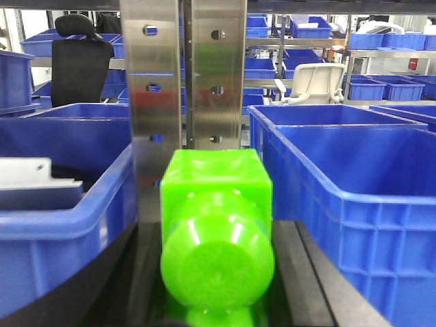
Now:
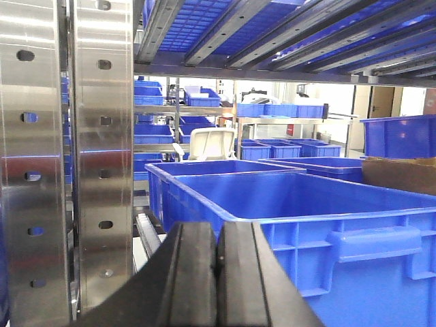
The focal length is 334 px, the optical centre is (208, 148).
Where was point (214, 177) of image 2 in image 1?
[317, 128]
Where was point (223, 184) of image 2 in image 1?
[327, 137]
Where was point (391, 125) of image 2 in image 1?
out of view
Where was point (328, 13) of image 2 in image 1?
out of view
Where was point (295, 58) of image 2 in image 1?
out of view
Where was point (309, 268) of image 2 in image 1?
[416, 249]
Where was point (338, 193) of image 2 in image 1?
out of view
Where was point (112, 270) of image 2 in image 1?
hidden
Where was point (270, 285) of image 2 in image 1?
on the gripper
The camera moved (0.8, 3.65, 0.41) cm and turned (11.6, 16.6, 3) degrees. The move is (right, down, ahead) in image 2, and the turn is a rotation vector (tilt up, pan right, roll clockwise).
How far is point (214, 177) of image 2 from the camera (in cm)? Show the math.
Match in image 1: (317, 128)
Lens distortion: small
Without the rotation = (317, 128) rotated by (-11.6, -16.6, -3) degrees = (217, 193)
Shift in y = 193 − 177 = 16 px
Pixels from centre = 193 − 148 = 45 px
Depth = (focal length × move down − pixels from centre × move ahead) / shift = (334 × 3.65 − 45 × 0.41) / 16 = (1219.1 − 18.45) / 16 = 1200.65 / 16 = 75.0 cm
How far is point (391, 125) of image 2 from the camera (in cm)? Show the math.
Match in image 1: out of view, so can't triangulate
Estimated depth ≈ 125.0 cm
